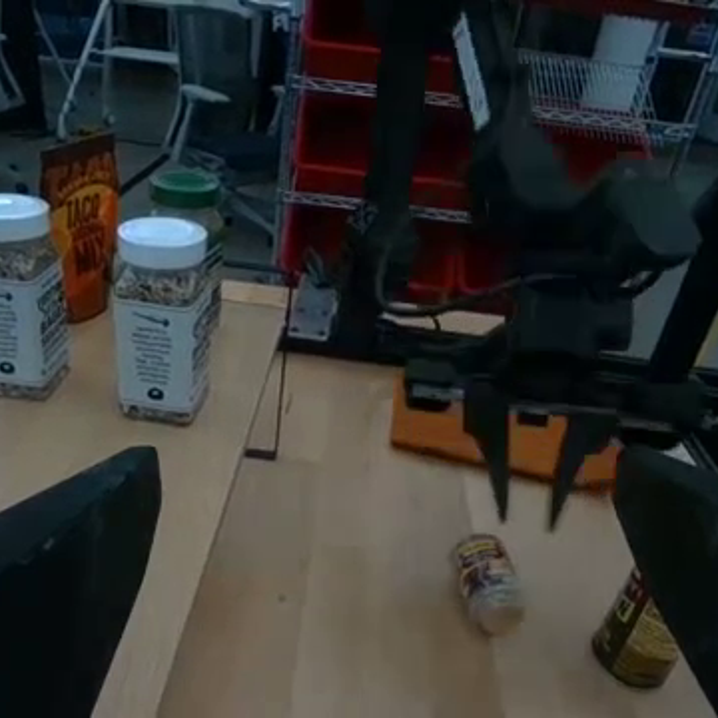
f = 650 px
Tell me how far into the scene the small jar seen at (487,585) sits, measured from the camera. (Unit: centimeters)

43.8 cm

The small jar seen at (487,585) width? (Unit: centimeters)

4.3 cm

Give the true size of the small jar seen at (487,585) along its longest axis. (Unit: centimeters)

6.8 cm

